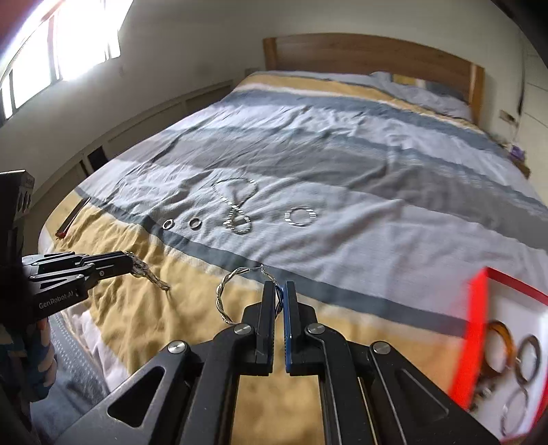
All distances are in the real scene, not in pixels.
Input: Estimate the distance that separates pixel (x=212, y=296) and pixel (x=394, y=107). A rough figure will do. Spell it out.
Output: one hundred twelve centimetres
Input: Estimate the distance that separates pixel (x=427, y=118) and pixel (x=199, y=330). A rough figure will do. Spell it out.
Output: one hundred sixteen centimetres
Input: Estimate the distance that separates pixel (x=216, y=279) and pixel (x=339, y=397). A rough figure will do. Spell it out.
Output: twenty-one centimetres
